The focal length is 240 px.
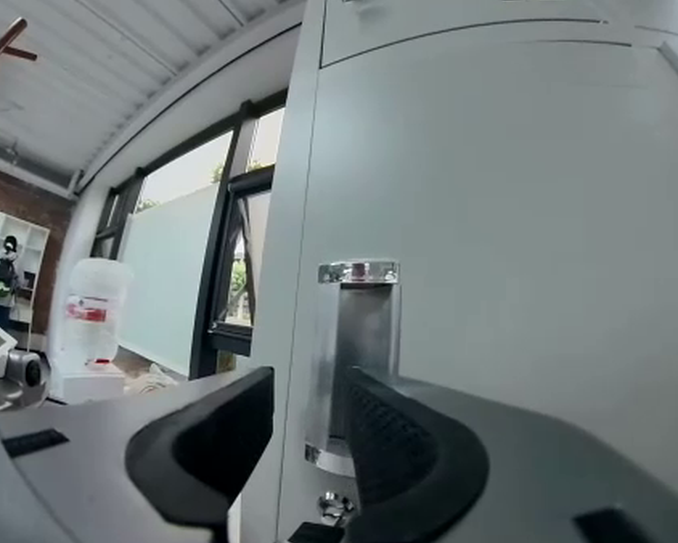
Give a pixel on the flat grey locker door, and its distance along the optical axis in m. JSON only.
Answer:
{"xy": [511, 243], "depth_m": 0.098}

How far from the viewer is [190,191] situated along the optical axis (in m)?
1.546

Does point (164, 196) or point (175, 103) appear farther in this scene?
point (164, 196)

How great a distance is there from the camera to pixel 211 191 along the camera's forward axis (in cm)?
139.0

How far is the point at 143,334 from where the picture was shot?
140.4cm

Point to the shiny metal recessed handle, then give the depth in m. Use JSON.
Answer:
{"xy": [360, 339], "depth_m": 0.128}

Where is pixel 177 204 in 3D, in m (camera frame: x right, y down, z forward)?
(-1.209, -0.492, 1.537)

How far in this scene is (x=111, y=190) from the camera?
7.636ft

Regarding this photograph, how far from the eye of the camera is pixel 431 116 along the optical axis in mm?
124

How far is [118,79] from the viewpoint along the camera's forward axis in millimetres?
1134

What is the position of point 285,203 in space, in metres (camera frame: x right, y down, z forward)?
(-0.035, -0.045, 0.151)

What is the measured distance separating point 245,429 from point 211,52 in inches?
77.94

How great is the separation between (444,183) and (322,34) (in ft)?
0.724

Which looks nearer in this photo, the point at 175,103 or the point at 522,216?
the point at 522,216

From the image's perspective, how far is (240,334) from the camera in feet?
3.412

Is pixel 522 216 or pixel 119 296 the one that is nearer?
pixel 522 216

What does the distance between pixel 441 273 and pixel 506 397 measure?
6.0cm

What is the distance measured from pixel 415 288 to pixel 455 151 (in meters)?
0.075

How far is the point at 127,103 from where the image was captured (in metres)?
1.405
